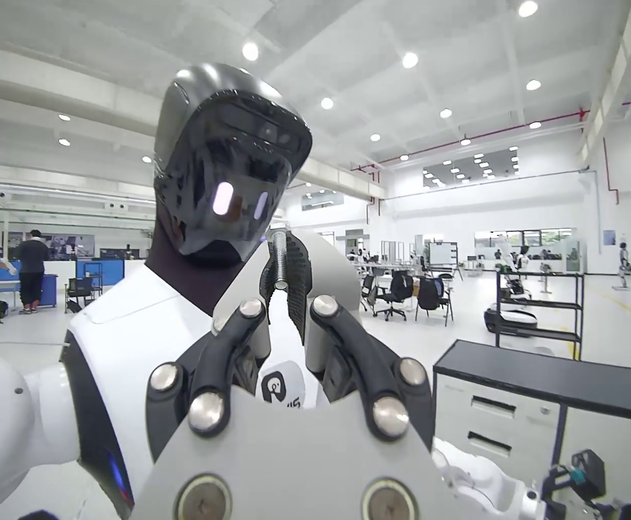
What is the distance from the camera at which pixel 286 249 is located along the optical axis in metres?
0.12

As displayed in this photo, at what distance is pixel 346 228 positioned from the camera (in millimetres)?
6865

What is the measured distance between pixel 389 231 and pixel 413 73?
13.977 feet

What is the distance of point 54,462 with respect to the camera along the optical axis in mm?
202

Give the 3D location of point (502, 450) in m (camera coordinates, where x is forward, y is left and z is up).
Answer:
(0.751, -0.585, -0.597)

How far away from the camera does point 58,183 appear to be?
4629 mm

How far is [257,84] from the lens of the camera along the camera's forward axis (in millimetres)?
237

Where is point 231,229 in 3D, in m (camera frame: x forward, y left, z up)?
(0.298, 0.107, 0.038)

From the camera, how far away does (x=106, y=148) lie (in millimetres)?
4415

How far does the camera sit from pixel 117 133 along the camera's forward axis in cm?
391.2

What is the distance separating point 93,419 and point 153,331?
8.7 cm

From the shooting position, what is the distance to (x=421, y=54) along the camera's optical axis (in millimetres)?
3319

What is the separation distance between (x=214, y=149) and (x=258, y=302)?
0.21 m

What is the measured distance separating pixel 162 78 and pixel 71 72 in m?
1.17

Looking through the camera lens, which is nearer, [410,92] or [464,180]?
[410,92]

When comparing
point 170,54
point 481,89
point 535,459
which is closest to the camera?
point 535,459

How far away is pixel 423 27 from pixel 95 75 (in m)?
4.65

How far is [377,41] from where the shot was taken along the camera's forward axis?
310.8 centimetres

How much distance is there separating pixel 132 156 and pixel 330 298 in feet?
21.13

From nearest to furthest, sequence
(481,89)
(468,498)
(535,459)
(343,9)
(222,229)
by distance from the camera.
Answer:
(222,229) → (468,498) → (535,459) → (343,9) → (481,89)

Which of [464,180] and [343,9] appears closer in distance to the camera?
[343,9]

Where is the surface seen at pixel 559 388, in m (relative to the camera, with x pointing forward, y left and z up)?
(0.710, -0.729, -0.386)
